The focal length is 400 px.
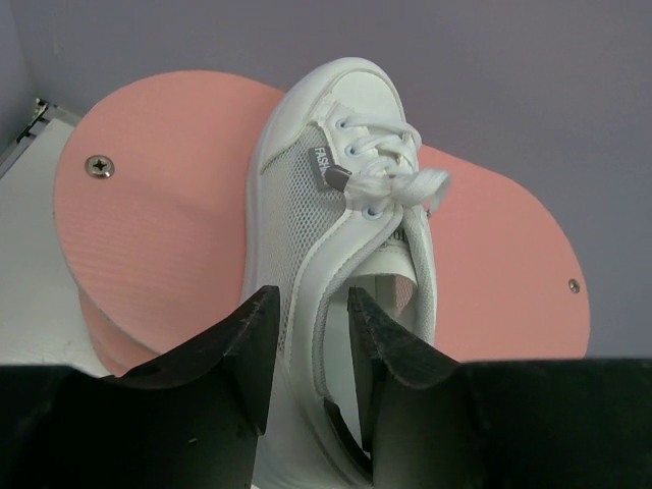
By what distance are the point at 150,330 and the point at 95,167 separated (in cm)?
8.3

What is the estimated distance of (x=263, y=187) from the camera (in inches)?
7.74

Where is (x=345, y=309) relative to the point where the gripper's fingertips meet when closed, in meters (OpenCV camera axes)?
(0.013, 0.008, 0.013)

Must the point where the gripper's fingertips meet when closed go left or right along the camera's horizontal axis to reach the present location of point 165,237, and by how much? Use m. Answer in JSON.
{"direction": "left", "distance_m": 0.074}

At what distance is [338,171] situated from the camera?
6.64 inches

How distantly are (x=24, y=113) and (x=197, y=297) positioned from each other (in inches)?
20.81

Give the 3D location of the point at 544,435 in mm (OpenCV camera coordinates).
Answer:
(17, 14, 30)

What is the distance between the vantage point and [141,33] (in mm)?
408

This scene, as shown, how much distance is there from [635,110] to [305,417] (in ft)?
1.29

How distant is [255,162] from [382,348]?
15.3cm

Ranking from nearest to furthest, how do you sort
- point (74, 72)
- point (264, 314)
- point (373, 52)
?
point (264, 314) < point (373, 52) < point (74, 72)

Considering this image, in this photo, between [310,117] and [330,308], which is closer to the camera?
[330,308]

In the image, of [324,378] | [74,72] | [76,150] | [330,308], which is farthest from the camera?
[74,72]

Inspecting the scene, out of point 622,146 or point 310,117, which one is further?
point 622,146

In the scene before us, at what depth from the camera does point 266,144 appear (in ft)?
0.68

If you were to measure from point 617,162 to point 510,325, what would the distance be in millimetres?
241

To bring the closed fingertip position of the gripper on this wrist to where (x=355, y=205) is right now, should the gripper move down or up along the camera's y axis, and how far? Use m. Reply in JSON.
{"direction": "up", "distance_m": 0.034}

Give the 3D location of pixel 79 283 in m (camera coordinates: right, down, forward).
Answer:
(-0.109, 0.015, 0.173)

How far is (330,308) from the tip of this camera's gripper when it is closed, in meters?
0.01

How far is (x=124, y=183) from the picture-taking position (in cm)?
19.5

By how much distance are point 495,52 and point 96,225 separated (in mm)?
329

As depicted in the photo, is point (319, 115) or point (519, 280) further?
point (519, 280)

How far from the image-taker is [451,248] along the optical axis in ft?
0.93

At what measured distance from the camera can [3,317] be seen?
0.44 meters

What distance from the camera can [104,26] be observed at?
0.41 meters

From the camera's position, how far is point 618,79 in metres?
0.33

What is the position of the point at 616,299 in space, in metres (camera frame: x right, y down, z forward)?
(0.449, 0.076, 0.615)
